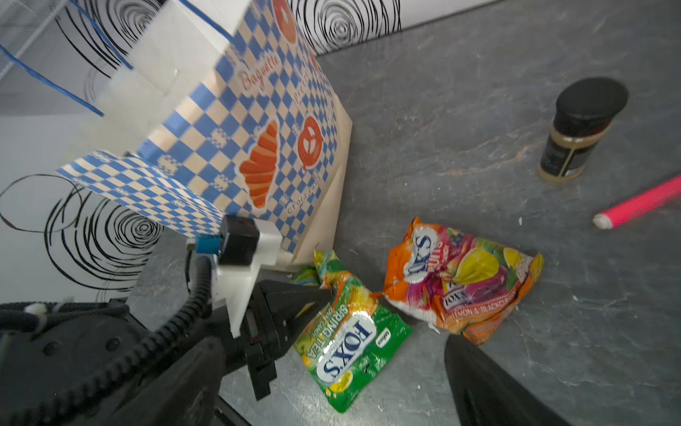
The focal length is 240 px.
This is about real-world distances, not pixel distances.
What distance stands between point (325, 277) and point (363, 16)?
22.53 inches

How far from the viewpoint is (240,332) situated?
202mm

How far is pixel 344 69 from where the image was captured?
21.66 inches

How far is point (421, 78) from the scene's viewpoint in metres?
0.425

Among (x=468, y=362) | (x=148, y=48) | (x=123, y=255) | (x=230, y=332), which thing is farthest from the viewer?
(x=123, y=255)

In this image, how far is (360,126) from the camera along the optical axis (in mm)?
448

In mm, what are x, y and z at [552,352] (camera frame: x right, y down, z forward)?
(201, 121, 218)

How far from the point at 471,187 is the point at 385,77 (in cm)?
28.4

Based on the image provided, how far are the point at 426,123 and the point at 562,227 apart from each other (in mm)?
219

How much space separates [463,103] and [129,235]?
0.832 metres

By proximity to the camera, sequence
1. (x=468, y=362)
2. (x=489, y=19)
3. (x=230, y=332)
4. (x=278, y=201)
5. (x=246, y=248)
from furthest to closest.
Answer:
(x=489, y=19) → (x=278, y=201) → (x=230, y=332) → (x=246, y=248) → (x=468, y=362)

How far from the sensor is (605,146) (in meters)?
0.260

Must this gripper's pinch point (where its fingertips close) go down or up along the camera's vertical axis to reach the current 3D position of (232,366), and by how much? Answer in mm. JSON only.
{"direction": "down", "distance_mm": 78}

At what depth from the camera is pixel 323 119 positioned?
0.290 meters

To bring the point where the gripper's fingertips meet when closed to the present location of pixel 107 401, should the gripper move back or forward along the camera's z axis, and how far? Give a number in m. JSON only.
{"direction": "forward", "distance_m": 0.025}

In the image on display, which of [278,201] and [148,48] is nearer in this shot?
[278,201]

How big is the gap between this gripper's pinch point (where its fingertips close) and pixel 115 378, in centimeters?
11.7

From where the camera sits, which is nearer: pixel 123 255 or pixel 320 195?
pixel 320 195

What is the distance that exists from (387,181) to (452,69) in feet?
0.709

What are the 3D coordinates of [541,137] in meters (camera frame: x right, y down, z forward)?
(0.259, -0.085, 0.294)

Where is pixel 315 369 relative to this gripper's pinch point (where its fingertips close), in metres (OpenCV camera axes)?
(-0.018, 0.117, 0.174)

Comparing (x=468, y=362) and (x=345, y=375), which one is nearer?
(x=468, y=362)

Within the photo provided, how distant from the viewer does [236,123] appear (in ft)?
0.580

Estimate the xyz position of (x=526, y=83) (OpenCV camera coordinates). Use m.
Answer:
(0.270, -0.167, 0.331)

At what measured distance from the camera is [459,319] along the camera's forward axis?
21.8cm

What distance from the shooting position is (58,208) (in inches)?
21.10

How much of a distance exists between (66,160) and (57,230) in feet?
1.609
